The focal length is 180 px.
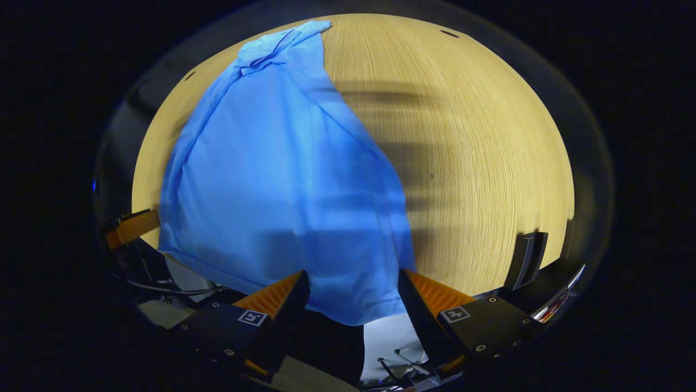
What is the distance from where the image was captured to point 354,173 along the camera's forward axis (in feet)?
0.457

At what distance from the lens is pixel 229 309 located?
0.202ft

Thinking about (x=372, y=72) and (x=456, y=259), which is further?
(x=372, y=72)

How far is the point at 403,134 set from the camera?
0.142m

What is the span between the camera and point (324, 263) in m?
0.138

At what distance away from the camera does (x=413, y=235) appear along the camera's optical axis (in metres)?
0.136

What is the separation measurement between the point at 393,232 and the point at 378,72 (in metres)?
0.201

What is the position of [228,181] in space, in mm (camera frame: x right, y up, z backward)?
(-124, 22, -148)

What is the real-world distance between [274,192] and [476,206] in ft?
0.605

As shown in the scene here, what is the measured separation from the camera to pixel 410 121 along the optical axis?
0.143m

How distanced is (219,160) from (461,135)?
0.255 metres

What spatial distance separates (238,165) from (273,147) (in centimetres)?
4.3

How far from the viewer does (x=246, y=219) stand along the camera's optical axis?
0.144 metres

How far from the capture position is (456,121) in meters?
0.137

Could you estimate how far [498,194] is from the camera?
128 mm

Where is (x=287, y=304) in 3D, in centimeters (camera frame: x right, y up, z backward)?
(-3.9, -7.5, -8.9)

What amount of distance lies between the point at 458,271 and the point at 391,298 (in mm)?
68

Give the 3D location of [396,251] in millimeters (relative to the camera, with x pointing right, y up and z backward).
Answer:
(39, -47, -135)

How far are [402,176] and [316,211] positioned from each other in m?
0.078
